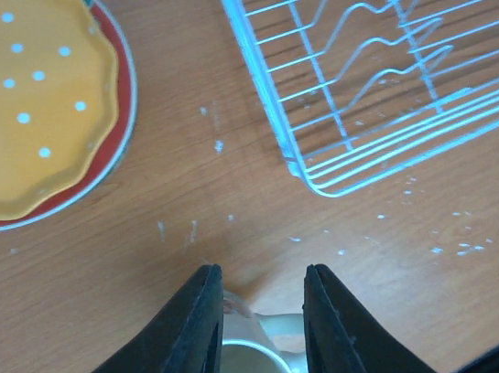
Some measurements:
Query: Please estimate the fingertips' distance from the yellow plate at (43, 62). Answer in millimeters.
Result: 268 mm
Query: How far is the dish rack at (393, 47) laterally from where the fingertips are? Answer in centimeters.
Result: right 14.5 cm
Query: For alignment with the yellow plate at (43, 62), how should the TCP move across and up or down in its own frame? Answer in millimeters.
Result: left 170 mm, up 21 mm
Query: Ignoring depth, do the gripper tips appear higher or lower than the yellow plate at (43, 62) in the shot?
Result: lower
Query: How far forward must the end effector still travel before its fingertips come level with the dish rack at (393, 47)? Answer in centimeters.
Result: 33.8 cm
